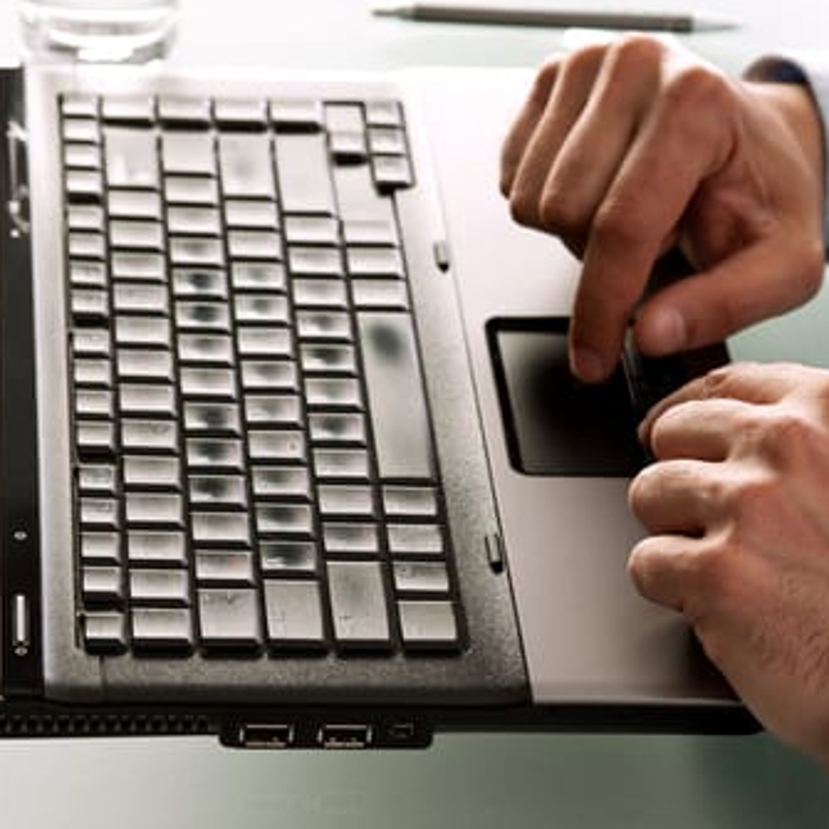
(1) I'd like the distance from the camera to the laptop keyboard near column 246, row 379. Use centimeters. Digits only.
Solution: 180.6
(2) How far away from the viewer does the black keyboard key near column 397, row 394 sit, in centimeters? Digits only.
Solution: 181.6
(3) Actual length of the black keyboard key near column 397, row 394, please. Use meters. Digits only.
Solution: 0.086
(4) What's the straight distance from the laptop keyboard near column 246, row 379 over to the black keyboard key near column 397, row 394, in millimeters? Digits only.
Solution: 79
